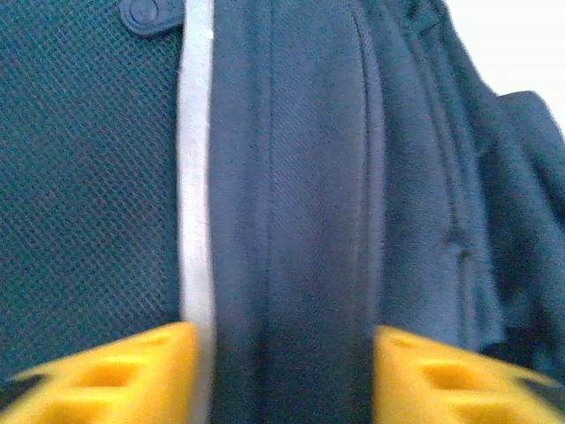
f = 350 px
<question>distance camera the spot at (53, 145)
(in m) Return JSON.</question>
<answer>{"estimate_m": 0.096}</answer>
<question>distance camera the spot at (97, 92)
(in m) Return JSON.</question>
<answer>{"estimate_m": 0.098}</answer>
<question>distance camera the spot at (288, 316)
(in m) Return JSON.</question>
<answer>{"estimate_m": 0.092}</answer>
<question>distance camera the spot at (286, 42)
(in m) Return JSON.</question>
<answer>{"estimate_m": 0.103}</answer>
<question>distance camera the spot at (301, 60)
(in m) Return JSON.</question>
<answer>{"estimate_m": 0.102}</answer>
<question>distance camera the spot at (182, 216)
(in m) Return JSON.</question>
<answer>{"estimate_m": 0.090}</answer>
